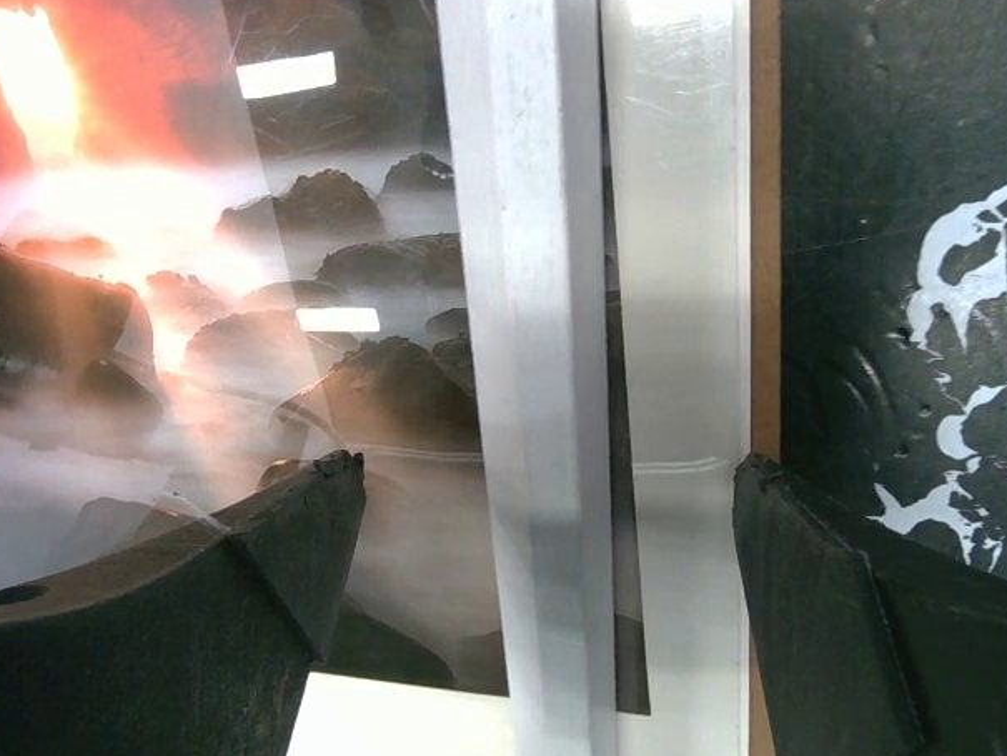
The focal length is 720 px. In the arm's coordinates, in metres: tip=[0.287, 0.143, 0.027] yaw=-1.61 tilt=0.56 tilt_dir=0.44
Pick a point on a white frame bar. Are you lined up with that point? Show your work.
White frame bar: pixel (518, 25)
Going straight down, the gripper lands at: (545, 464)
Error right in the picture ≈ -0.003 m
Error up in the picture ≈ 0.083 m
Picture right, in the arm's axes = (cos(yaw), sin(yaw)) = (cos(-1.61), sin(-1.61)) = (-0.039, -0.999)
Picture up, in the arm's axes = (-sin(yaw), cos(yaw)) = (0.999, -0.039)
Move = error right * picture right + error up * picture up = -0.003 * (-0.039, -0.999) + 0.083 * (0.999, -0.039) = (0.083, 0.000) m
New position = tip + move = (0.287, 0.143) + (0.083, 0.000) = (0.370, 0.143) m
Distance to move = sqrt(0.083^2 + 0.000^2) = 0.083 m
Lined up (within 0.02 m)? 0.083 >= 0.02, so no
